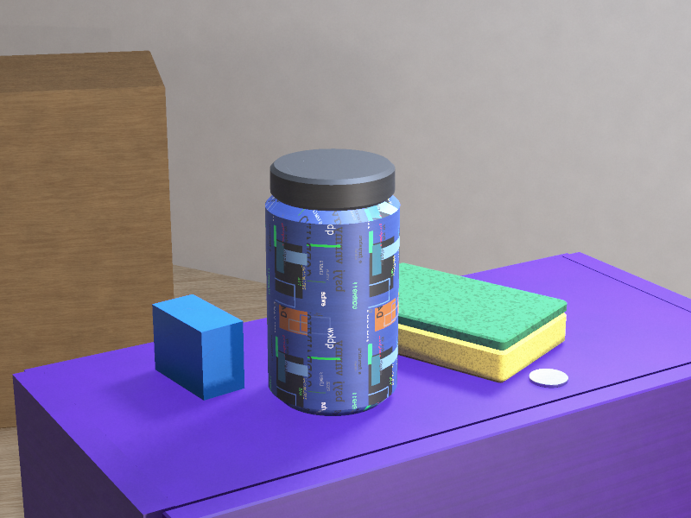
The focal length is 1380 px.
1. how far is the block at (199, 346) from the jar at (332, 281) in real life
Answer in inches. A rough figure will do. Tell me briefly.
About 3 inches apart.
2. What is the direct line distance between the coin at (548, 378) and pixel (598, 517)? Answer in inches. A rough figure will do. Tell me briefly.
3 inches or so.
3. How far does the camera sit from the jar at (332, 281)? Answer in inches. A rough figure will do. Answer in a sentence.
I'd estimate 25 inches.
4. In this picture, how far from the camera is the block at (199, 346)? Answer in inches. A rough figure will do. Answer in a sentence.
The block at (199, 346) sits about 27 inches away.
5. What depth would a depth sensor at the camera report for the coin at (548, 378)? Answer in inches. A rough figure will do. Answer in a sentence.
The depth is 28 inches.
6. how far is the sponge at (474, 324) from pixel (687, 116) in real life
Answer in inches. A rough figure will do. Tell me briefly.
Around 116 inches, point to point.
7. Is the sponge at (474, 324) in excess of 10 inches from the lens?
yes
